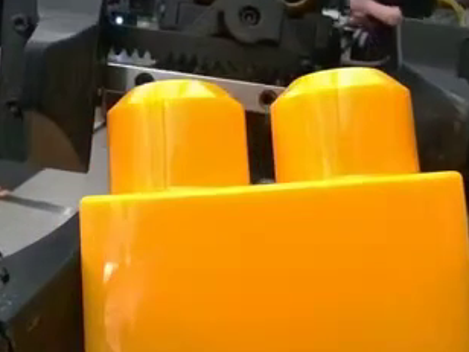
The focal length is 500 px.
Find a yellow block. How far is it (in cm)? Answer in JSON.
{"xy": [282, 299], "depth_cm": 7.6}
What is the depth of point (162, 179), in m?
0.085
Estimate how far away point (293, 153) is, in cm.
8.9
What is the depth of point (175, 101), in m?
0.088
